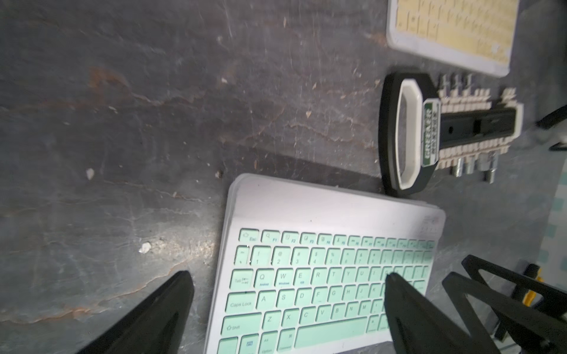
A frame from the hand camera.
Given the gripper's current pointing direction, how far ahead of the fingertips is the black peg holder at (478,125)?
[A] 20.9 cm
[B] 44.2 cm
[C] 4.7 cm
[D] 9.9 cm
A
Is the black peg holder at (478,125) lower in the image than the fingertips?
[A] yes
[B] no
B
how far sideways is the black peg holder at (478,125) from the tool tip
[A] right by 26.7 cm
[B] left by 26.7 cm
A
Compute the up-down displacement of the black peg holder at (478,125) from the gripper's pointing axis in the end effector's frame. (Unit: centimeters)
up by 1.8 cm
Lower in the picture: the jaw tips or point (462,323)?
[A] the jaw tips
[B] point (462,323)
B
